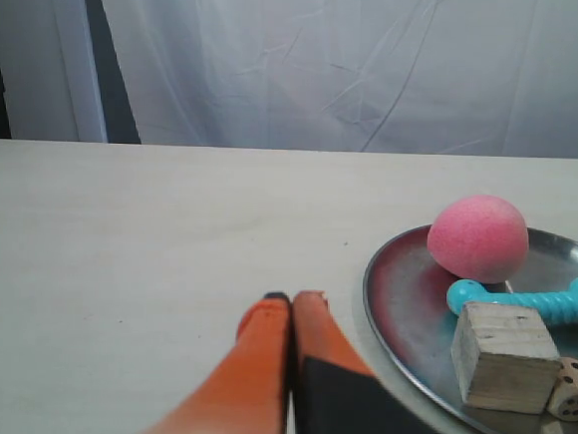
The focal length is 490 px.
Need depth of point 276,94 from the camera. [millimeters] 814 millimeters
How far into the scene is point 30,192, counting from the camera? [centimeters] 57 centimeters
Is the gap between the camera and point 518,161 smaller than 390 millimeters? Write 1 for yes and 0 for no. 0
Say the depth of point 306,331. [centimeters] 10 centimeters
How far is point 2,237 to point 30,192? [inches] 4 inches
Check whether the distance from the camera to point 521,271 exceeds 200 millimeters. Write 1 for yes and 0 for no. 1
